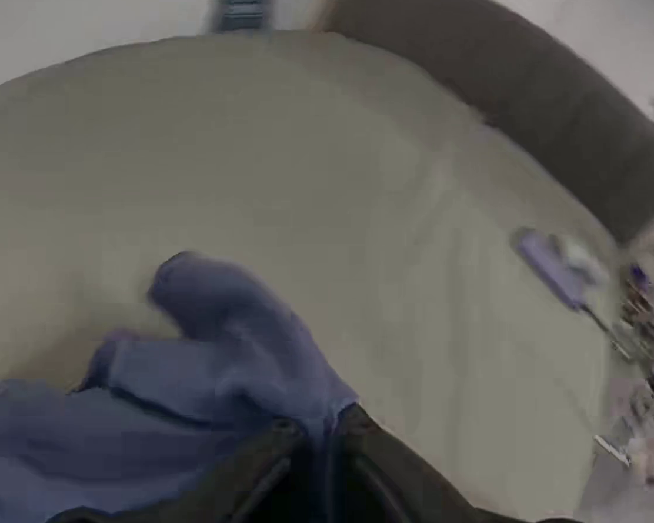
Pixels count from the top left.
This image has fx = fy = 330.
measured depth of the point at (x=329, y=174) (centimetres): 43.2
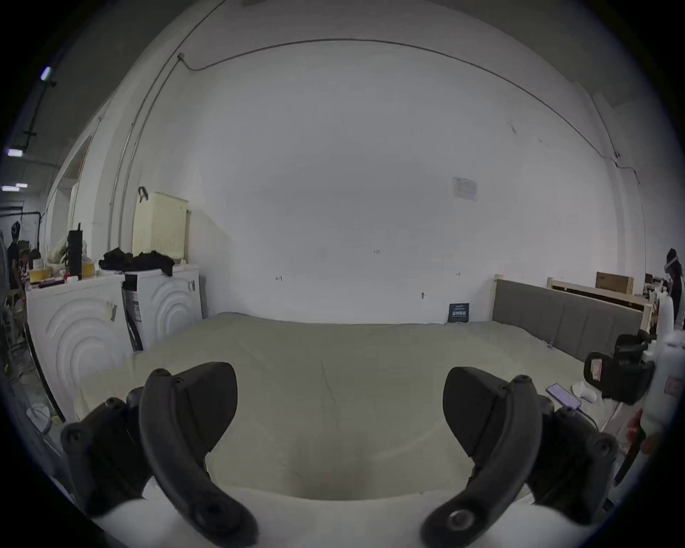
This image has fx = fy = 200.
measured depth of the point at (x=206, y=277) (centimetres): 132.8
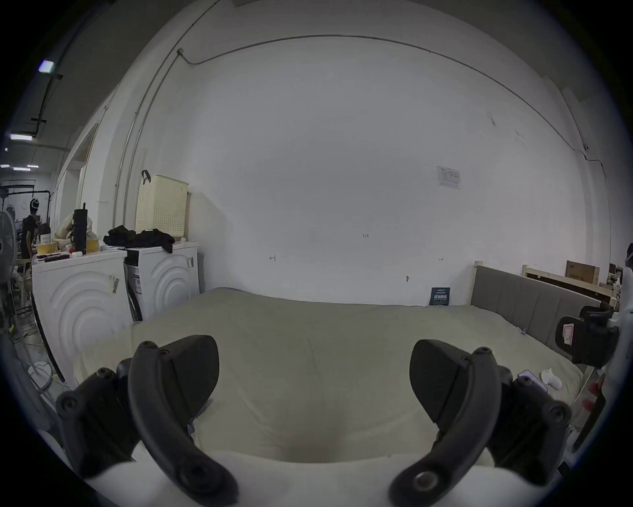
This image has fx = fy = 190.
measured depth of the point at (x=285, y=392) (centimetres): 42.8
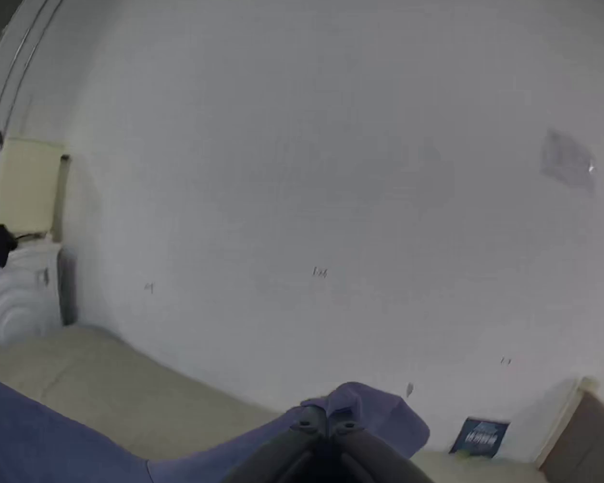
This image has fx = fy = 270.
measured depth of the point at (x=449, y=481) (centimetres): 46.3
